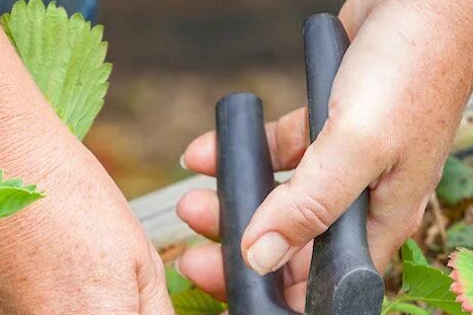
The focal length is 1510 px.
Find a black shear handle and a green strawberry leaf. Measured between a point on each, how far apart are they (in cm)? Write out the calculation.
Black shear handle: at (333, 265), depth ≈ 52.1 cm
Green strawberry leaf: at (62, 59), depth ≈ 60.1 cm
Offset in the image plane ≈ 13.3 cm
Depth offset = 60.1 - 52.1 = 8.0 cm
Distance = √(offset in the image plane² + depth offset²) = √(13.3² + 8.0²) = 15.5 cm
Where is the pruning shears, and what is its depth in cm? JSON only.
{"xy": [329, 293], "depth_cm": 51.3}
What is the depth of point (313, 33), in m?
0.566
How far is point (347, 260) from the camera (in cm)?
51.9
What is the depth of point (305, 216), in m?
0.530
